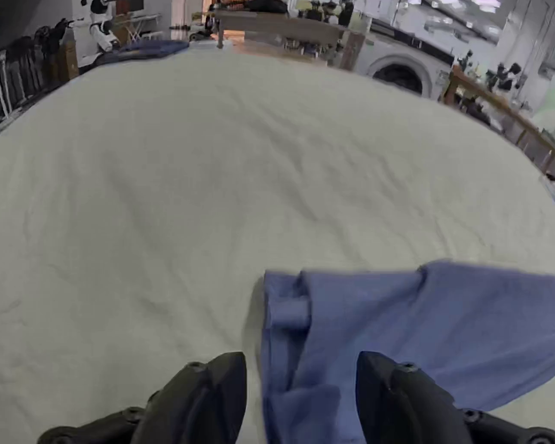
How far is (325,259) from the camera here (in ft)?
0.63

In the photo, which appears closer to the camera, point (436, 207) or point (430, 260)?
point (430, 260)

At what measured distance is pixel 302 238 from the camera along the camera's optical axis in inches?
8.01

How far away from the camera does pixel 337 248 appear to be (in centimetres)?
20.0

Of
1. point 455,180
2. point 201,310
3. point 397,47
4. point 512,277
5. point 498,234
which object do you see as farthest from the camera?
point 397,47

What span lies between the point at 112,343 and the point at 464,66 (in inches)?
293.86

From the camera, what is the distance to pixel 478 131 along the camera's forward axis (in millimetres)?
734

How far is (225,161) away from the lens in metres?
0.26

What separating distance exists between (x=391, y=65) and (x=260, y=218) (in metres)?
1.51

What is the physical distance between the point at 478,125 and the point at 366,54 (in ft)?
2.41

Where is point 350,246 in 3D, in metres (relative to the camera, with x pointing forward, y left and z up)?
(0.204, -0.063, -0.021)

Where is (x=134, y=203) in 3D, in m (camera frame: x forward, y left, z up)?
(0.205, 0.133, 0.020)

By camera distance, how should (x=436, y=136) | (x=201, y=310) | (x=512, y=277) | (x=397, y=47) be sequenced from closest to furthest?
(x=201, y=310) < (x=512, y=277) < (x=436, y=136) < (x=397, y=47)

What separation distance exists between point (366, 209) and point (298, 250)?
0.10 metres

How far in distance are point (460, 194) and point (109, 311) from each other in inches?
17.62

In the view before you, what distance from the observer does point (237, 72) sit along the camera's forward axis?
0.54 m

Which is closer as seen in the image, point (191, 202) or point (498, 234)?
point (191, 202)

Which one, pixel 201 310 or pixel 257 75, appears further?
pixel 257 75

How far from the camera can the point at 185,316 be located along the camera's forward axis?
148 mm

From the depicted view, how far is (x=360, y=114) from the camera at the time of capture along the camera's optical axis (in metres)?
0.44

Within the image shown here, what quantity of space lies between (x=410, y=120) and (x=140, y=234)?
59.5 centimetres

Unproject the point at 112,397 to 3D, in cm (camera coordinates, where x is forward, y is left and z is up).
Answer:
(10.3, 10.6, -10.4)

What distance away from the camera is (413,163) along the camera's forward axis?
1.099ft
